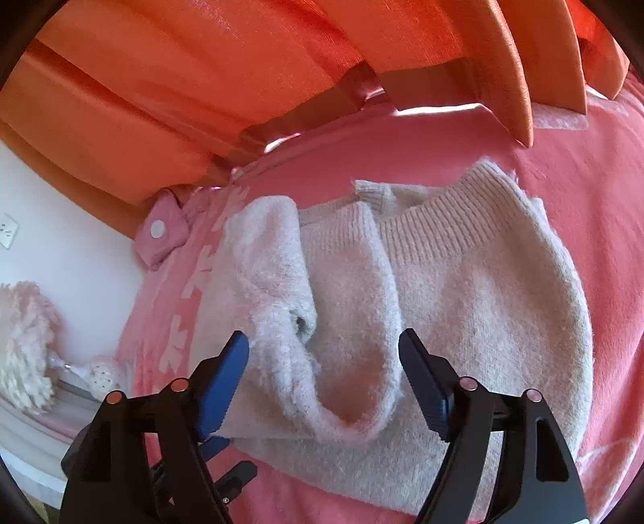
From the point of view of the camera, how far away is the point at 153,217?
1.709 feet

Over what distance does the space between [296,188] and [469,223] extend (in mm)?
262

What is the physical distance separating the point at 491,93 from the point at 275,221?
29.8cm

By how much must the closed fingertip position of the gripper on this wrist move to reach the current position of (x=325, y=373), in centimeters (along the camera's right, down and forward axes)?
(0.2, 3.0, 2.5)

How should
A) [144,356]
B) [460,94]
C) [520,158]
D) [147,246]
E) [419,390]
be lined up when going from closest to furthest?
[419,390] < [520,158] < [460,94] < [144,356] < [147,246]

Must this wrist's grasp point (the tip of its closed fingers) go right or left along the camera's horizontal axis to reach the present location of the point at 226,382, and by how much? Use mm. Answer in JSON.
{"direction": "left", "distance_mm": 37}

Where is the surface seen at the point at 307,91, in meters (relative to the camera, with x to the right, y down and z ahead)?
(-0.020, -0.283, 0.314)

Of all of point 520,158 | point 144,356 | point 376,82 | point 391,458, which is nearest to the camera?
point 391,458

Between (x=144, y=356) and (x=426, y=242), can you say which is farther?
(x=144, y=356)

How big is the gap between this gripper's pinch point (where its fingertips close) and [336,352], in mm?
35

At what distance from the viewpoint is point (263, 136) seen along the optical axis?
42.9 centimetres

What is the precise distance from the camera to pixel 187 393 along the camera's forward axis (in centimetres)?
6.7

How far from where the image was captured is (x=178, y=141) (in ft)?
1.212

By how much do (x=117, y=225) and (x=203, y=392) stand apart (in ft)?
2.630

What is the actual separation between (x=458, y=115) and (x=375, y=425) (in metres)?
0.352

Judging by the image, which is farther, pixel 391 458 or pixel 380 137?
pixel 380 137

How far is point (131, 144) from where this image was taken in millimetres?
326

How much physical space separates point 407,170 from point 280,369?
23.3cm

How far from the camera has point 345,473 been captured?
115mm

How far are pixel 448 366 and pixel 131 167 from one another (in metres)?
0.596

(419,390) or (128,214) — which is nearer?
(419,390)

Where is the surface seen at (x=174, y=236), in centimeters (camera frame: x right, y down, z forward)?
(-36.3, -9.0, 53.6)

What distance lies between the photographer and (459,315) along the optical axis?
0.446 ft

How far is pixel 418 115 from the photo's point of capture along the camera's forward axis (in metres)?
0.285

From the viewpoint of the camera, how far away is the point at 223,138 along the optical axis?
0.401m

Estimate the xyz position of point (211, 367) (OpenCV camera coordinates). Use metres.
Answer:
(-0.041, 0.036, 0.083)

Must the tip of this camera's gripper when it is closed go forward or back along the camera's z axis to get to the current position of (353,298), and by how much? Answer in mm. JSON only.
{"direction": "forward", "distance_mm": 45}
